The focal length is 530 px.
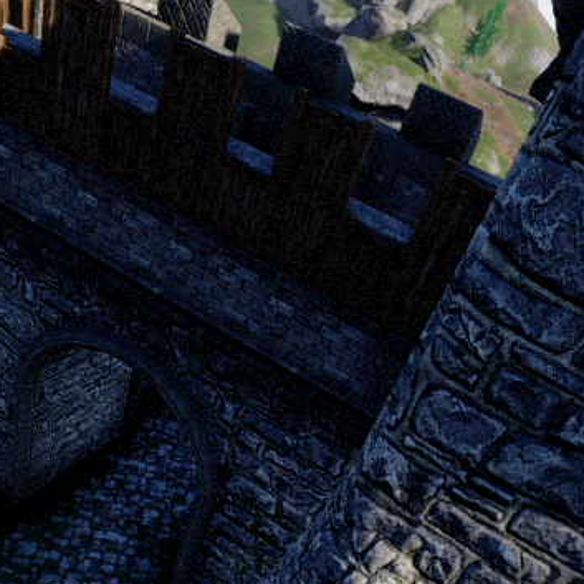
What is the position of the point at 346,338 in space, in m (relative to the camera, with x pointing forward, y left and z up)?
(7.76, -0.83, -0.72)

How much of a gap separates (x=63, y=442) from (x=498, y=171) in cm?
4451

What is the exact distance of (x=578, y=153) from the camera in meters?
3.48

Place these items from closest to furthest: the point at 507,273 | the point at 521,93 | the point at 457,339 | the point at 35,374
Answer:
the point at 507,273 < the point at 457,339 < the point at 35,374 < the point at 521,93

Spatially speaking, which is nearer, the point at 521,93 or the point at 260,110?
the point at 260,110

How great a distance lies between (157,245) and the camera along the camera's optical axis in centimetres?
889

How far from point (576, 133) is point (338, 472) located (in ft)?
23.4

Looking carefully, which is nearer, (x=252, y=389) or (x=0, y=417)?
(x=252, y=389)

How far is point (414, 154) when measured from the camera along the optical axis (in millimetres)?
10237

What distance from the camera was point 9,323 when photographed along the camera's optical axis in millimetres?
11945

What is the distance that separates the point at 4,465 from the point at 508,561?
13409 millimetres

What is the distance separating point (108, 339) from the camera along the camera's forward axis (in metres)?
10.5

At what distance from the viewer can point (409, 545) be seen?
483 cm

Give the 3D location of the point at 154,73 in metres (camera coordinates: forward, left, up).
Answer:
(12.37, 2.85, 4.52)

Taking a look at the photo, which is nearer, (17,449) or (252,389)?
(252,389)

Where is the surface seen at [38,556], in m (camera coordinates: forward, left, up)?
(12.91, 6.27, -6.63)

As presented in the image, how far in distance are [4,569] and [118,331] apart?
7058 millimetres

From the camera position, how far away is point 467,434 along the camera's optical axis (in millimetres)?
4298

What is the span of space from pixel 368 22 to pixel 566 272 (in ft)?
252

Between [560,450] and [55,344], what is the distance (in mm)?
9940

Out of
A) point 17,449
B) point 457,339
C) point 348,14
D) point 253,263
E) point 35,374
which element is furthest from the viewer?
point 348,14

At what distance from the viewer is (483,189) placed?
6161 millimetres

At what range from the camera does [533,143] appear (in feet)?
12.4
